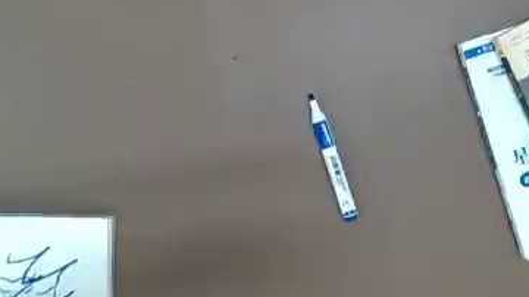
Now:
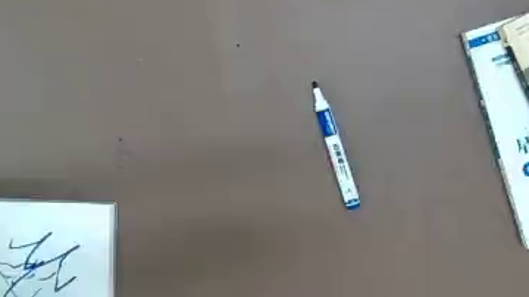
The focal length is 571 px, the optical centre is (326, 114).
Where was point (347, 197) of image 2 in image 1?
[344, 209]
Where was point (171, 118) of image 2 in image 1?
[168, 131]
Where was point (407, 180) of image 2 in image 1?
[405, 191]
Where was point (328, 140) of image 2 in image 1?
[325, 152]
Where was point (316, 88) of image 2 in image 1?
[313, 101]
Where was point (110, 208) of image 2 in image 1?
[109, 221]
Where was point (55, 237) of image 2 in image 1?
[53, 251]
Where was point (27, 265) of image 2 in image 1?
[25, 279]
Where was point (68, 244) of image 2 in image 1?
[66, 258]
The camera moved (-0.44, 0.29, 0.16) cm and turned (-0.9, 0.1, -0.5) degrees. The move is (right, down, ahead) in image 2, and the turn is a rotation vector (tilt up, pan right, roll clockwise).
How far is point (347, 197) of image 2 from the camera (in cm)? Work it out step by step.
Same point in image 1: (344, 209)
Lens distortion: small
Without the rotation = (344, 209) rotated by (0.9, -0.1, 0.5) degrees = (342, 200)
Disparity in x = 342 - 347 = -5 px, too small to triangulate
Estimated depth ≈ 58.6 cm
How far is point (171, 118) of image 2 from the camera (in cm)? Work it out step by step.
Same point in image 1: (168, 131)
Lens distortion: small
Without the rotation = (168, 131) rotated by (0.9, -0.1, 0.5) degrees = (167, 121)
Disparity in x = 167 - 171 = -4 px, too small to triangulate
Estimated depth ≈ 58.7 cm
